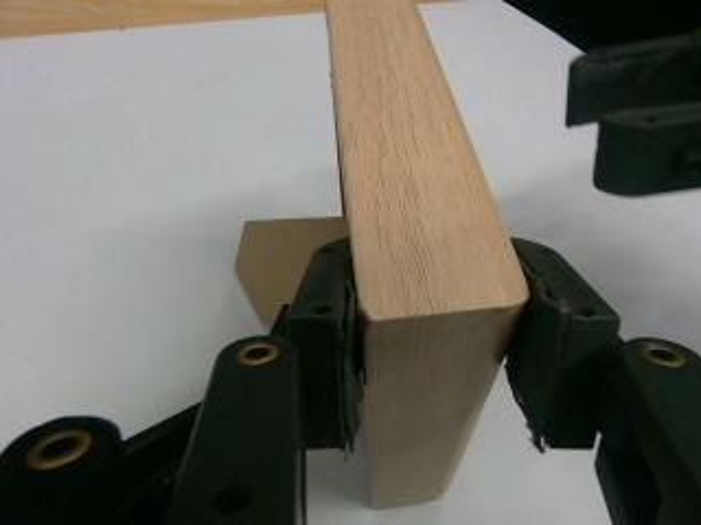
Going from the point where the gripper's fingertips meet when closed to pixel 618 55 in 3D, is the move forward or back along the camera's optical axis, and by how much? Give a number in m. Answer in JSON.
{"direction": "forward", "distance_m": 0.032}

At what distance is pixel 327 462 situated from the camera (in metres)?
0.172

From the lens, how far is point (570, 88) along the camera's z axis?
0.152m

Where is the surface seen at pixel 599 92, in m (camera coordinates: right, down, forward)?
(0.082, -0.056, 0.151)

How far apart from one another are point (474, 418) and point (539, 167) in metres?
0.260

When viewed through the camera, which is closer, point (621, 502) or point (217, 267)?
point (621, 502)

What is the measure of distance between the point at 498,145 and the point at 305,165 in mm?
144

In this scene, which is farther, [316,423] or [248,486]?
[316,423]

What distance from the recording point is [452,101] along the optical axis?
11.7 cm

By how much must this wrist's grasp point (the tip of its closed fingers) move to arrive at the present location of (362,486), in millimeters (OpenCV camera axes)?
(-14, 72, 56)

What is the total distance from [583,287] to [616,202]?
28.0cm

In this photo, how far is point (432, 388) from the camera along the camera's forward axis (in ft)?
0.305

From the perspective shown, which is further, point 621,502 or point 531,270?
point 531,270

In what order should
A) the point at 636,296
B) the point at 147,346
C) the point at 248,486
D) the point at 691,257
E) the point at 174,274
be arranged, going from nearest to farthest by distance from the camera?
the point at 248,486, the point at 147,346, the point at 174,274, the point at 636,296, the point at 691,257

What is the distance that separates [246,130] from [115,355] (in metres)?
0.156

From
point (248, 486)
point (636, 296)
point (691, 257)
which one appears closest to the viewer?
point (248, 486)

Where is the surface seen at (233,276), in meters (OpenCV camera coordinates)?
(-0.052, 0.006, 0.218)

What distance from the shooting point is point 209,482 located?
0.166 ft

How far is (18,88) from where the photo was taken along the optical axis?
0.904 ft

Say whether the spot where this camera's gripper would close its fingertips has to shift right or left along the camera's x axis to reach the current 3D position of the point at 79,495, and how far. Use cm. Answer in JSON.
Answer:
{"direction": "left", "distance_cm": 4.8}

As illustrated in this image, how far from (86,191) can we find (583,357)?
9.28 inches

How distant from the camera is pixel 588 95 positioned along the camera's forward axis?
152 mm

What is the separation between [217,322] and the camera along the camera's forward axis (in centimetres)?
20.2

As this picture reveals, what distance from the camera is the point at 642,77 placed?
146 millimetres

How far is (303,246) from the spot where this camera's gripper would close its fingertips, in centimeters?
9.7

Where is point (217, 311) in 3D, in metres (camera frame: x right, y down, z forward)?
(-0.055, 0.021, 0.205)

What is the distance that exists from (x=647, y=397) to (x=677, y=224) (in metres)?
0.319
